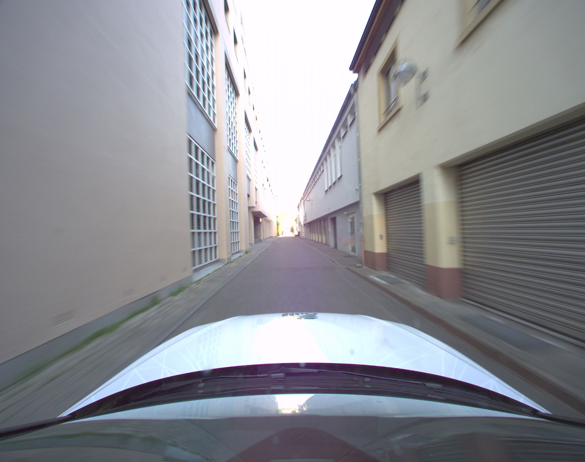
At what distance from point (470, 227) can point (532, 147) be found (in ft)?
5.66

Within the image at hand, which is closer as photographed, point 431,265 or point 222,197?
point 431,265

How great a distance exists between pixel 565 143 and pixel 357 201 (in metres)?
7.36

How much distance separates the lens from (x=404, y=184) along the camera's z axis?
648 cm

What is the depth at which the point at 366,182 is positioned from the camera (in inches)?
342

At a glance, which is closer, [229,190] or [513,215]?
[513,215]

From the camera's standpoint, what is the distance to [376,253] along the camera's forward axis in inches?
321

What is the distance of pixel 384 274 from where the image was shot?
285 inches

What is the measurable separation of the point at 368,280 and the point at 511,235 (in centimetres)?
355

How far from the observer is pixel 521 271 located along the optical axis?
3519 mm

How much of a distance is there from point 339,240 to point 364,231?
5.03m

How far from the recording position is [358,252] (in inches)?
419

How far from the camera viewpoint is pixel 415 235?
6339 millimetres

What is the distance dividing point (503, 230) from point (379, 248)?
449cm

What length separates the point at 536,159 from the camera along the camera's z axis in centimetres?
325

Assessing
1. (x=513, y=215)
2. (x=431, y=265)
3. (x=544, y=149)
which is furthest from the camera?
(x=431, y=265)

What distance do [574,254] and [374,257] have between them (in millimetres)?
5530

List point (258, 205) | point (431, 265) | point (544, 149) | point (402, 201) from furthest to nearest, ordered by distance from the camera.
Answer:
1. point (258, 205)
2. point (402, 201)
3. point (431, 265)
4. point (544, 149)

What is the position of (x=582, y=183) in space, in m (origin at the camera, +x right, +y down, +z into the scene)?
(3.60, -0.57, 2.76)

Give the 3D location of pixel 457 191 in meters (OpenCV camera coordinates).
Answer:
(3.47, -0.82, 4.73)

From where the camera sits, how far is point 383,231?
8.14 meters

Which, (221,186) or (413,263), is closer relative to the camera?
(413,263)

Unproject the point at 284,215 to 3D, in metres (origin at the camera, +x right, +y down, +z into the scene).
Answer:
(-3.69, -4.46, 67.88)
